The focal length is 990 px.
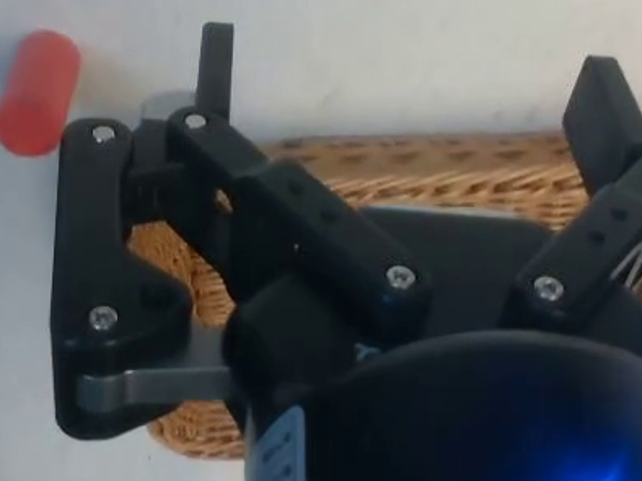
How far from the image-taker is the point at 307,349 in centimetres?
13.4

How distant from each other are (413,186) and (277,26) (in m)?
0.095

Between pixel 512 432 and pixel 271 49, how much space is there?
14.07 inches

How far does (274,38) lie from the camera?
44.4 cm

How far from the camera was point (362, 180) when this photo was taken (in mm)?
423

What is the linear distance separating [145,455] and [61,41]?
0.300 m

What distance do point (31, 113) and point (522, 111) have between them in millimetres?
228

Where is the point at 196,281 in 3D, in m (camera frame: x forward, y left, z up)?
(0.517, 0.065, -0.021)

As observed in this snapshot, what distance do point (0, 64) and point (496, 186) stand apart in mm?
230

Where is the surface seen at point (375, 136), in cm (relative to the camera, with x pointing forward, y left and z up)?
(48.1, -2.6, 5.1)

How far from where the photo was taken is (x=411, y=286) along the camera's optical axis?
5.28 inches

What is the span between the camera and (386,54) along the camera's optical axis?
0.452 m

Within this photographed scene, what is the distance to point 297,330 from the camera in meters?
0.137

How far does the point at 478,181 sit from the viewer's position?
0.424 meters

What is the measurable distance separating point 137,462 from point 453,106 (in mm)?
318

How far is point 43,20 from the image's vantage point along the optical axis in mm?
434

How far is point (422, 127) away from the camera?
1.573ft

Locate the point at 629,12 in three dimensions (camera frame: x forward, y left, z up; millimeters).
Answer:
(444, -135, 100)
